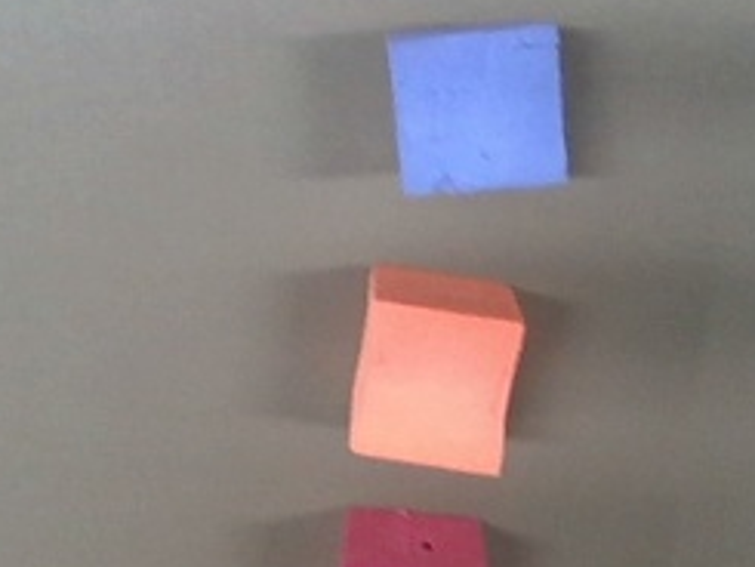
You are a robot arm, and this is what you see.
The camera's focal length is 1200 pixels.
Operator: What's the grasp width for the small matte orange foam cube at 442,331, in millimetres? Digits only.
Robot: 58
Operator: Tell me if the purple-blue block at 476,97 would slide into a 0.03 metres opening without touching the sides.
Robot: no
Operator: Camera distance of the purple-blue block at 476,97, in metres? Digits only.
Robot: 0.440
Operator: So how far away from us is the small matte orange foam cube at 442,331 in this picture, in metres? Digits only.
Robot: 0.461
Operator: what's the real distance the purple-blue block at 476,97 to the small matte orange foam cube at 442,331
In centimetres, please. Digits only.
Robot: 9.1
